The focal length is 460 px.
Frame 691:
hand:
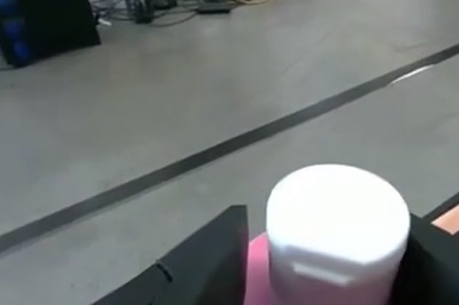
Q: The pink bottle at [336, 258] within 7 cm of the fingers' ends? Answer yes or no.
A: yes
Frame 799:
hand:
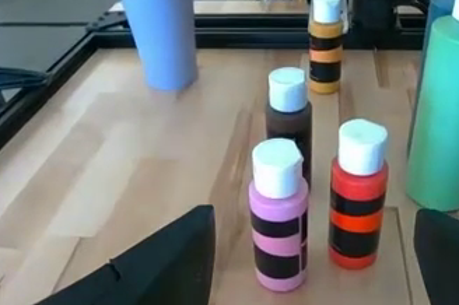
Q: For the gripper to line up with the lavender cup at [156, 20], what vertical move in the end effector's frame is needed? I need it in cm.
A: 2.0 cm up
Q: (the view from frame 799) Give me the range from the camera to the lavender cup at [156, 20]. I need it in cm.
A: about 45.4 cm
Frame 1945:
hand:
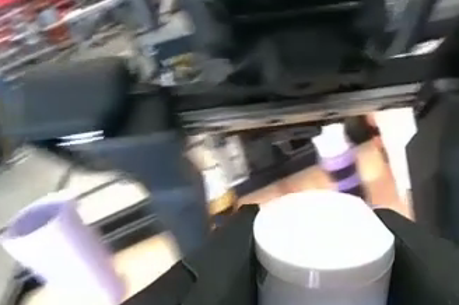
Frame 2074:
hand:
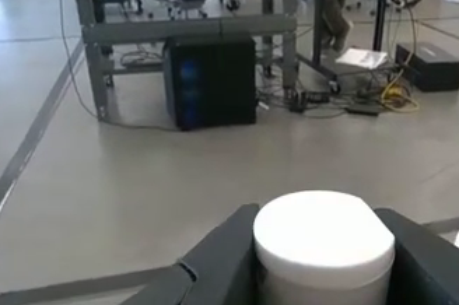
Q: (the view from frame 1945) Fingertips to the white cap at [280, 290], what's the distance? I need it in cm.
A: about 2.9 cm
